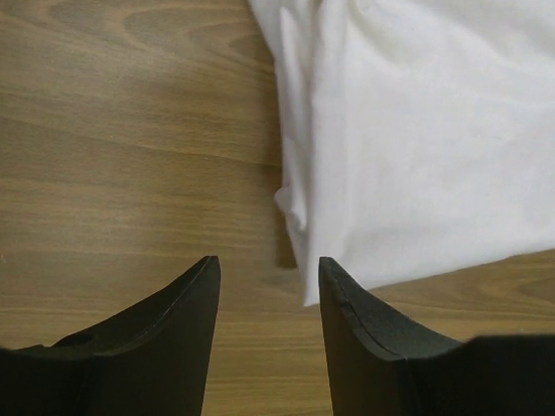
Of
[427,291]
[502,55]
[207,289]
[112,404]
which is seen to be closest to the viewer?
[112,404]

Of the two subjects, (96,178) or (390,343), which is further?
(96,178)

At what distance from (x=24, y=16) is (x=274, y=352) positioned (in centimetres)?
25.4

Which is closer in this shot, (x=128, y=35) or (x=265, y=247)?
(x=128, y=35)

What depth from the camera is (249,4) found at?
0.221 m

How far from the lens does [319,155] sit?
21.2 cm

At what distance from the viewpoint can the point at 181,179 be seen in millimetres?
240

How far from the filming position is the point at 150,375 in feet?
0.233

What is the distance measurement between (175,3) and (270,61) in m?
0.059

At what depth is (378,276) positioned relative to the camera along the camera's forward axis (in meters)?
0.242

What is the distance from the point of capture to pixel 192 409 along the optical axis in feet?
0.334

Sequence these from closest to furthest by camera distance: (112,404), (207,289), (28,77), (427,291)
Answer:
(112,404)
(207,289)
(28,77)
(427,291)

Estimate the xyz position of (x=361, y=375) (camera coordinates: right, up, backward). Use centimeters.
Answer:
(1.4, -2.7, -6.3)

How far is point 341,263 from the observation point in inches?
9.27

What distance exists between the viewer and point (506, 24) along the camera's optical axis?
234mm

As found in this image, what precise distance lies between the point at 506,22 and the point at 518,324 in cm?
24.7

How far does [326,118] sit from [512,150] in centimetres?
13.2

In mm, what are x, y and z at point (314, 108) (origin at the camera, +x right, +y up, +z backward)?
(20, 52, -207)

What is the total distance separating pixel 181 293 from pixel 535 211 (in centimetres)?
25.4

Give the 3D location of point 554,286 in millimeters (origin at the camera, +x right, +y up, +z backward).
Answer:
(239, -68, -332)

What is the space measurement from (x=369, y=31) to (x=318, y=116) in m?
0.060

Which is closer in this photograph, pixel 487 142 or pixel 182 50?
pixel 182 50

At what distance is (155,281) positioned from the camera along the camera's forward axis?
0.254 m
